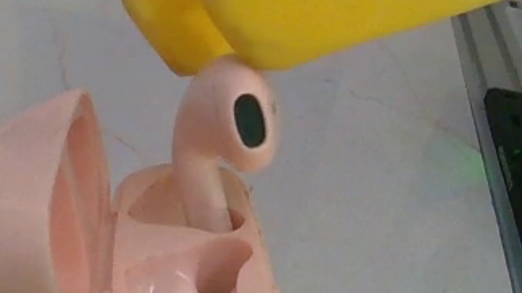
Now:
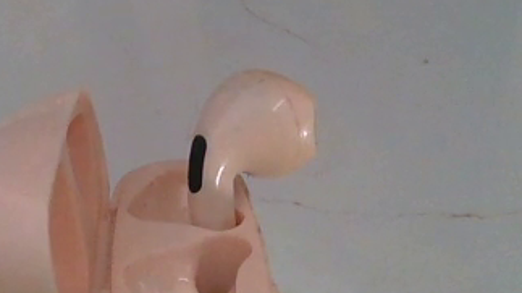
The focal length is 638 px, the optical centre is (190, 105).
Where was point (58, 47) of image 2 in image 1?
out of view
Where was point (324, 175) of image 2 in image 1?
out of view
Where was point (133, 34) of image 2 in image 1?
out of view
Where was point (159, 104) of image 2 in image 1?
out of view
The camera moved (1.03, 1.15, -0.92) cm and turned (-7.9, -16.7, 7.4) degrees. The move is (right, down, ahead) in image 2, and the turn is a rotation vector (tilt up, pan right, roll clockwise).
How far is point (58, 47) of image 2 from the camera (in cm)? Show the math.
Same point in image 1: out of view, so can't triangulate
Estimated depth: about 44.4 cm
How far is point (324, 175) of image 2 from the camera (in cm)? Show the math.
Same point in image 1: out of view, so can't triangulate
Estimated depth: about 31.8 cm
